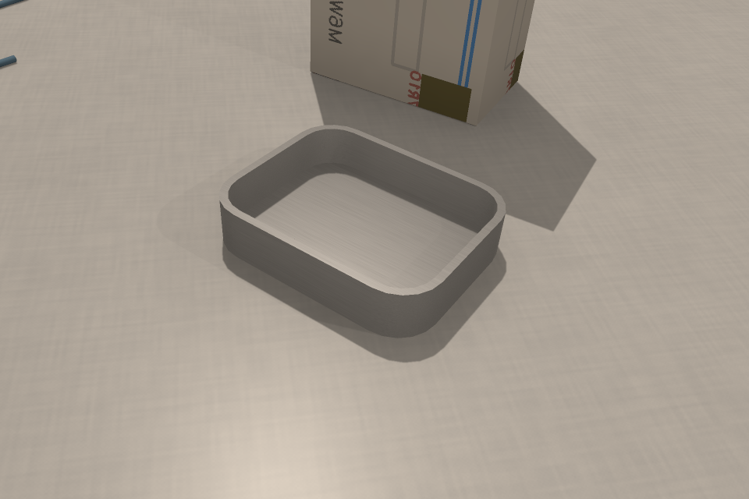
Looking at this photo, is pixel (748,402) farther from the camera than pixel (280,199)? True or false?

false

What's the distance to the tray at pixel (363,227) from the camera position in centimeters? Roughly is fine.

28

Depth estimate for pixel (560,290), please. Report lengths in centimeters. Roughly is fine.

27

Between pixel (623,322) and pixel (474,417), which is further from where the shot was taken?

pixel (623,322)

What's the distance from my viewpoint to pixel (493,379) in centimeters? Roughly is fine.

23

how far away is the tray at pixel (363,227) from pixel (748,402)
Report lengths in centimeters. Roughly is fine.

15

